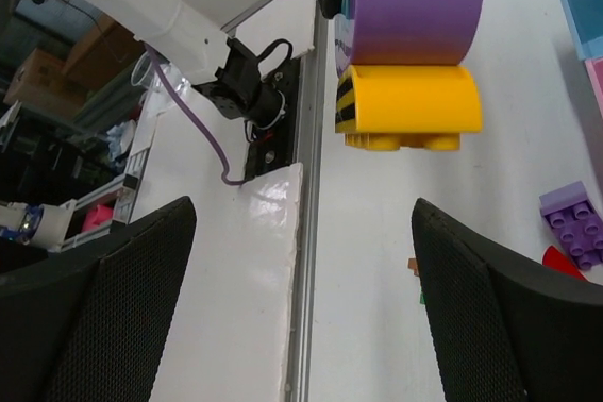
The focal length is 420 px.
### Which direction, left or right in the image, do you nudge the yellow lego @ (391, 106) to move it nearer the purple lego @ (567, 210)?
Right.

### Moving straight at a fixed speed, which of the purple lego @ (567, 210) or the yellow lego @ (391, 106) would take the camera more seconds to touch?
The purple lego.

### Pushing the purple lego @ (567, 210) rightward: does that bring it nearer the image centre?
No.

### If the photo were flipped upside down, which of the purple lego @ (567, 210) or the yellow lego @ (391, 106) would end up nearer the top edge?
The purple lego.

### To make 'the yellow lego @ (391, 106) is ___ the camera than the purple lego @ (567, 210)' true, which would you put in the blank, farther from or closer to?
Closer to.

